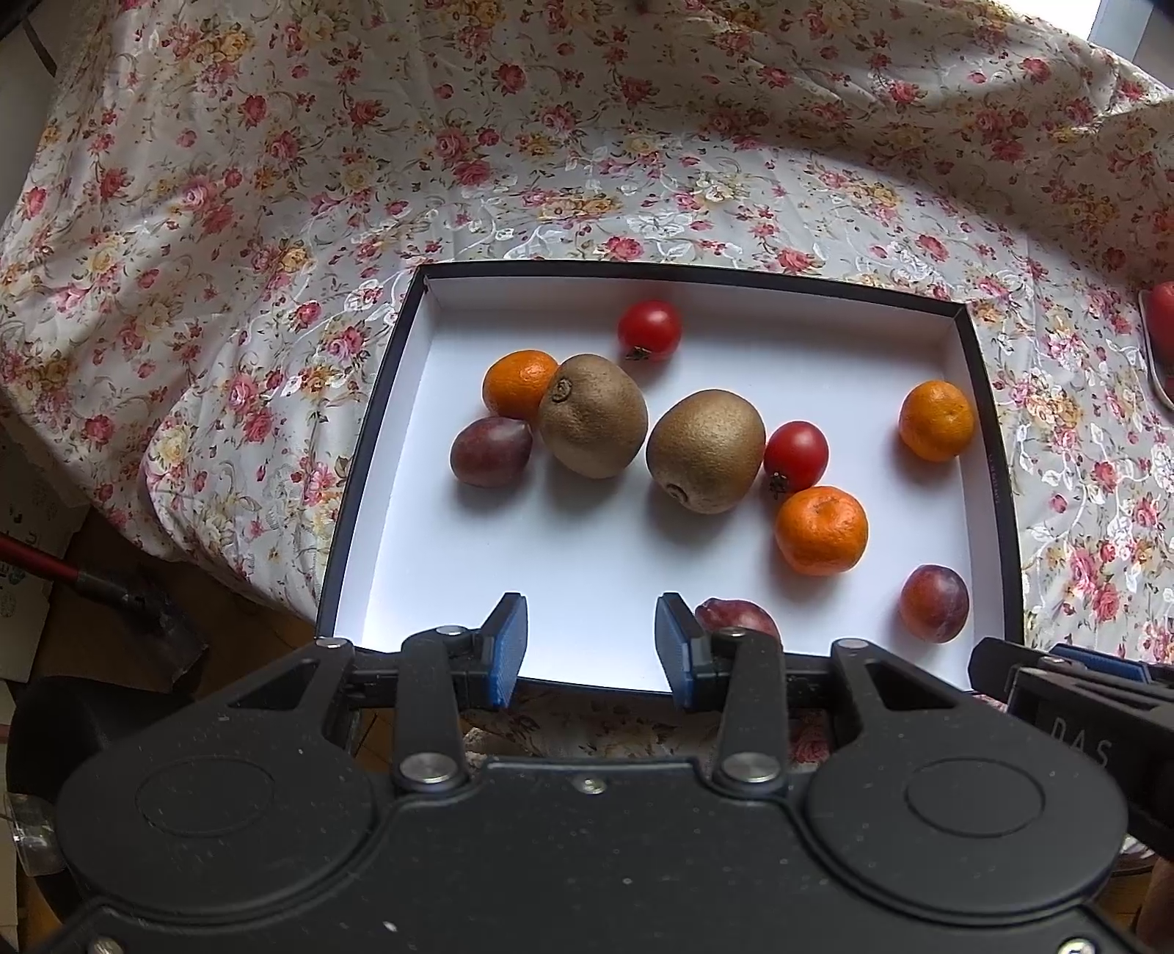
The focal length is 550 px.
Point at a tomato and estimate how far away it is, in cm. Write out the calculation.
Location: (650, 326)
Endpoints: (618, 330), (681, 330)
Size in the image = 681 - 618 = 63 px
Actual size ≈ 3.2 cm
Distance = focal length · actual size / size in the image = 550 · 3.2 / 63 = 27.9 cm
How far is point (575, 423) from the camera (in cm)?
23.1
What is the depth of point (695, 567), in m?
0.247
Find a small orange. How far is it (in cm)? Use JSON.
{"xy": [935, 425], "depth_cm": 23.2}
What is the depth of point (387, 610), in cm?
25.2
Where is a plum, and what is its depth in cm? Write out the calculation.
Location: (491, 452)
Endpoints: (452, 444), (527, 459)
Size in the image = √((527 - 452)² + (459 - 444)²) = 76 px
Actual size ≈ 3.6 cm
Distance = focal length · actual size / size in the image = 550 · 3.6 / 76 = 26.1 cm
